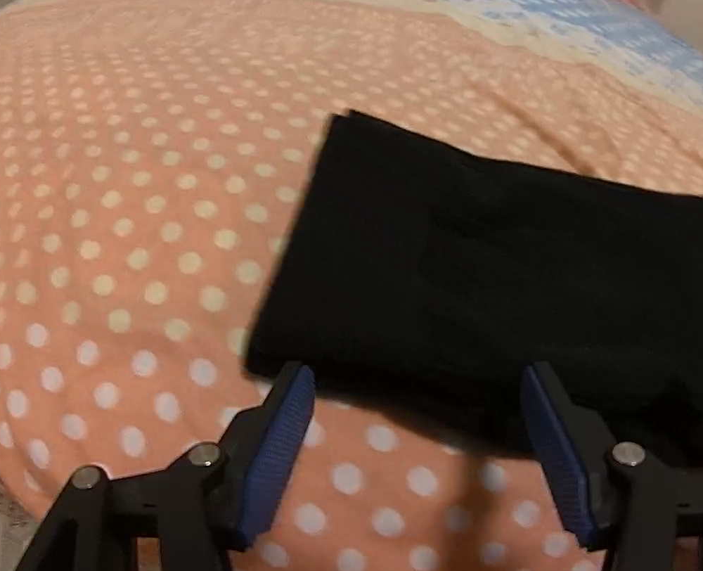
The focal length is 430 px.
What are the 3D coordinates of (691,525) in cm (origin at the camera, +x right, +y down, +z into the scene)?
(6.3, 4.9, 5.4)

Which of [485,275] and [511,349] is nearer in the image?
[511,349]

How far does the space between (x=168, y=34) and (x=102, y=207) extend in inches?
7.88

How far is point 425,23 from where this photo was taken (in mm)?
357

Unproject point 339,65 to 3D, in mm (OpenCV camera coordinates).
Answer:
(-13, -154, 277)

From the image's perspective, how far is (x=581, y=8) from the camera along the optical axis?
617 millimetres

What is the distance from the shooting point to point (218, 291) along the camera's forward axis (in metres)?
0.161

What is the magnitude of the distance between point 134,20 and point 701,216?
475 millimetres

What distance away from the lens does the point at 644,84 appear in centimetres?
39.4

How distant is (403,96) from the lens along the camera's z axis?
261 millimetres

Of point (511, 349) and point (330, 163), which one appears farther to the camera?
point (330, 163)

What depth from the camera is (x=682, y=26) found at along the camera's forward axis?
4.433 ft

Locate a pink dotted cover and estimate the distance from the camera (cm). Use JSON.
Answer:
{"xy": [76, 216], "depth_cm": 16.9}

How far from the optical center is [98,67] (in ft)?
0.804

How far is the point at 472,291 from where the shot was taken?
0.505 ft

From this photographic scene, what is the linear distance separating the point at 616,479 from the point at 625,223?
16.8 centimetres

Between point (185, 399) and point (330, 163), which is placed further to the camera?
point (330, 163)

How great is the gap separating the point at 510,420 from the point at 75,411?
6.02 inches
